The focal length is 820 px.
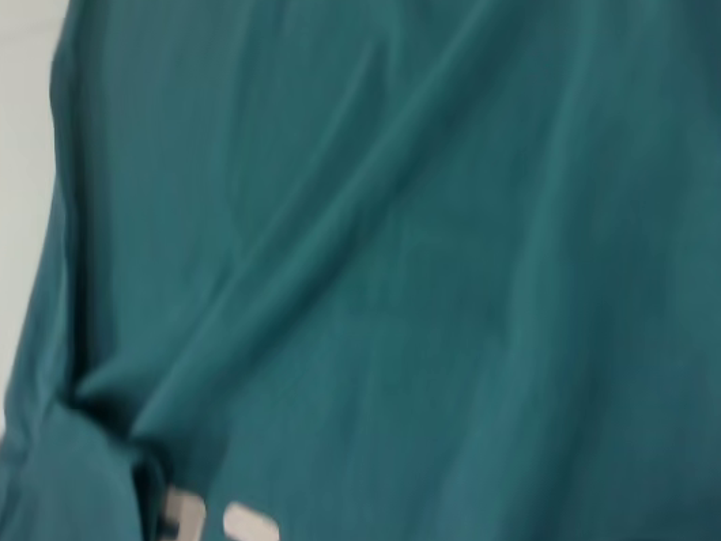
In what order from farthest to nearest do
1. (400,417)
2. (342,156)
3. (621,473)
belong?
(342,156)
(400,417)
(621,473)

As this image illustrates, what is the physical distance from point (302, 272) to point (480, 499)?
118 mm

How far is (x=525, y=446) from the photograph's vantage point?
265 millimetres

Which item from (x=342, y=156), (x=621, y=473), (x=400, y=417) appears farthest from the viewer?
(x=342, y=156)

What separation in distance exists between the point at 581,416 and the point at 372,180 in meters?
0.129

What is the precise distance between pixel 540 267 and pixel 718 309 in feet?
0.190

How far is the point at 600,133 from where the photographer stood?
28.0cm

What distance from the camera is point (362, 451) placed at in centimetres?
30.5

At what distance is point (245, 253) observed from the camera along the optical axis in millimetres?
368

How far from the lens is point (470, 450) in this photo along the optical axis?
27.7cm

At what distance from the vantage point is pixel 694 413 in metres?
0.239

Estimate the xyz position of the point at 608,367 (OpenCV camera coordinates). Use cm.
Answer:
(7.7, 3.0, 25.7)

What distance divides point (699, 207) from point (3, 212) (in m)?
0.419

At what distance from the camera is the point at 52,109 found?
0.474m

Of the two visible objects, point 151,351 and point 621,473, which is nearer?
point 621,473

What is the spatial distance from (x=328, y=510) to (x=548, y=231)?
0.427 ft

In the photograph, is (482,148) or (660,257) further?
(482,148)

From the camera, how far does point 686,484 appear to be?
0.235 metres

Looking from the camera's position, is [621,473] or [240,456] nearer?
[621,473]

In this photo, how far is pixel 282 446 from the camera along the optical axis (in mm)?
328

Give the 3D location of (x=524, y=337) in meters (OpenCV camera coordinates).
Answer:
(0.055, 0.022, 0.276)

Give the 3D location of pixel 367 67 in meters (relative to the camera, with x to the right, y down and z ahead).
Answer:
(0.003, -0.089, 0.361)

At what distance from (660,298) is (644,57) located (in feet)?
0.278
